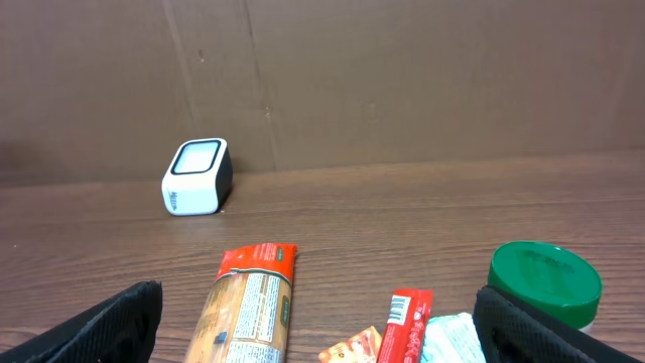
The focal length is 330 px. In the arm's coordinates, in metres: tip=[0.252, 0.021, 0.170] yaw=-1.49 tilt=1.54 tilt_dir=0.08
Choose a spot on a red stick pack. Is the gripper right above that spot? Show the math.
Red stick pack: pixel (410, 307)
Where the gripper would land: below the image
Error right in the image ≈ 0.059 m
Error up in the image ≈ 0.127 m
Image right, in the arm's axes = (cos(yaw), sin(yaw)) = (cos(-1.49), sin(-1.49)) = (0.081, -0.997)
Image up, in the arm's axes = (-sin(yaw), cos(yaw)) = (0.997, 0.081)
Move = error right · image right + error up · image up = 0.059 · (0.081, -0.997) + 0.127 · (0.997, 0.081) = (0.131, -0.049) m
Target = tip + move = (0.252, 0.021) + (0.131, -0.049) = (0.383, -0.028) m
Length of the move = √(0.131² + (-0.049)²) = 0.140 m
Lined up (within 0.02 m)? 0.140 ≥ 0.02, so no
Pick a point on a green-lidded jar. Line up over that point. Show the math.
Green-lidded jar: pixel (538, 271)
Where the gripper would land: below the image
Error right in the image ≈ 0.143 m
Error up in the image ≈ 0.108 m
Image right, in the arm's axes = (cos(yaw), sin(yaw)) = (cos(-1.49), sin(-1.49)) = (0.081, -0.997)
Image up, in the arm's axes = (-sin(yaw), cos(yaw)) = (0.997, 0.081)
Move = error right · image right + error up · image up = 0.143 · (0.081, -0.997) + 0.108 · (0.997, 0.081) = (0.119, -0.134) m
Target = tip + move = (0.252, 0.021) + (0.119, -0.134) = (0.371, -0.113) m
Length of the move = √(0.119² + (-0.134)²) = 0.179 m
Already lined up (within 0.02 m)? 0.179 ≥ 0.02, so no
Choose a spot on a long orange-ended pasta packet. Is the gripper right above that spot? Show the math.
Long orange-ended pasta packet: pixel (243, 324)
Where the gripper would land: below the image
Error right in the image ≈ -0.081 m
Error up in the image ≈ 0.122 m
Image right, in the arm's axes = (cos(yaw), sin(yaw)) = (cos(-1.49), sin(-1.49)) = (0.081, -0.997)
Image up, in the arm's axes = (-sin(yaw), cos(yaw)) = (0.997, 0.081)
Move = error right · image right + error up · image up = -0.081 · (0.081, -0.997) + 0.122 · (0.997, 0.081) = (0.115, 0.091) m
Target = tip + move = (0.252, 0.021) + (0.115, 0.091) = (0.367, 0.112) m
Length of the move = √(0.115² + 0.091²) = 0.147 m
Lined up (within 0.02 m)? 0.147 ≥ 0.02, so no
